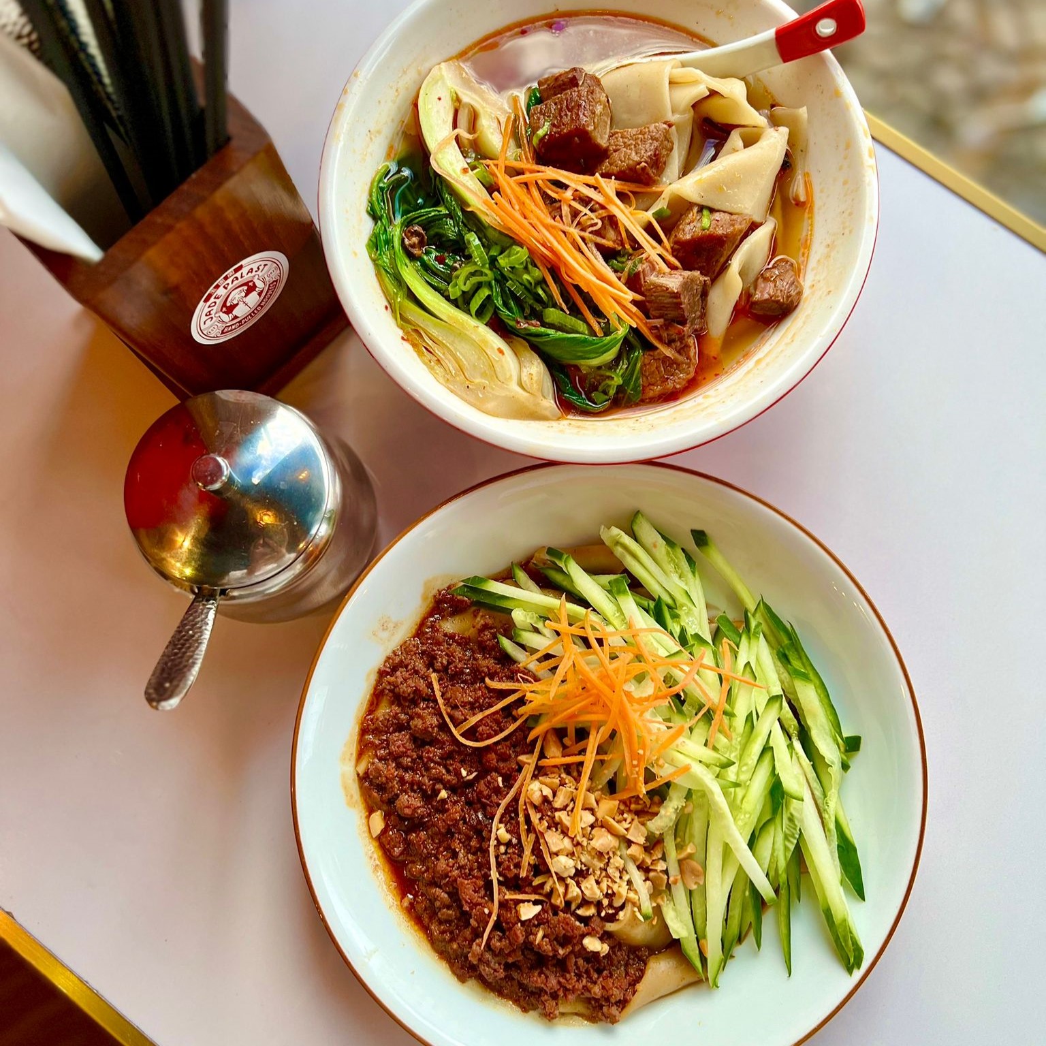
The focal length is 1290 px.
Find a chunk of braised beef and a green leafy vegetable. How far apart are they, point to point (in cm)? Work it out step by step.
Chunk of braised beef: at (572, 127), depth ≈ 42.9 cm
Green leafy vegetable: at (432, 308), depth ≈ 43.6 cm
Gap in the image plane ≈ 7.5 cm
Depth gap = 43.6 − 42.9 = 0.7 cm
Straight-line distance = √(gap in the image plane² + depth gap²) = √(7.5² + 0.7²) = 7.5 cm
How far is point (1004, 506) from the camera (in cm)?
48.7
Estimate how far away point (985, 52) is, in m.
0.557
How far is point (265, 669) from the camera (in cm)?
47.4
